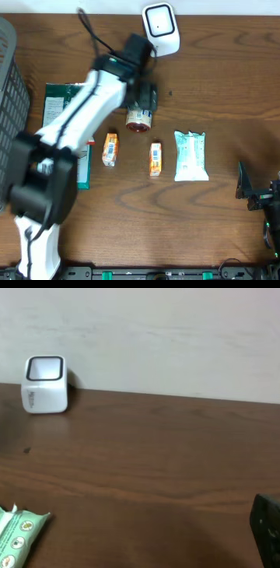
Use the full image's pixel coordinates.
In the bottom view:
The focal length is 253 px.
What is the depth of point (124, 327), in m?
0.55
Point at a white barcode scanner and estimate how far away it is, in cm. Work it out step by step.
Location: (45, 385)
Edge pixels: (21, 384), (67, 384)
Size in pixels = 67 − 21 = 46 px
True size ≈ 8.8 cm
Distance from the camera = focal length × true size / size in pixels = 253 × 8.8 / 46 = 48.4 cm
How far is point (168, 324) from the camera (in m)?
0.54
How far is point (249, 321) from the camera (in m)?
0.51
